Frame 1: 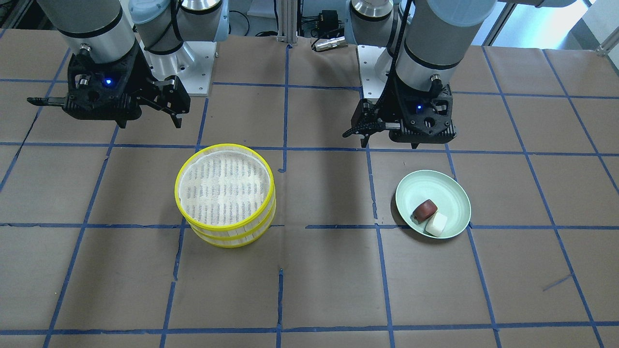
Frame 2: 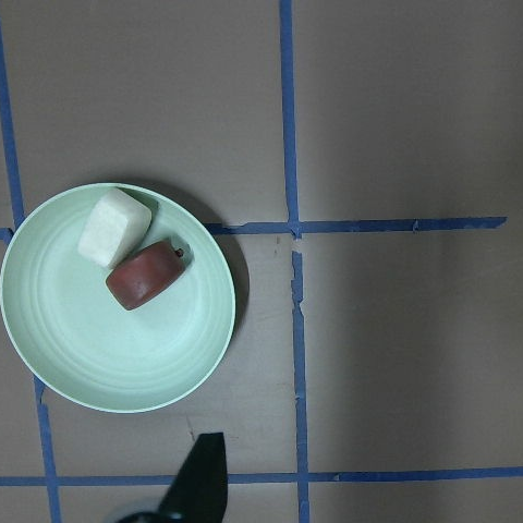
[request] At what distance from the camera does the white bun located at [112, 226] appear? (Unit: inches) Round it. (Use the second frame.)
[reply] 16
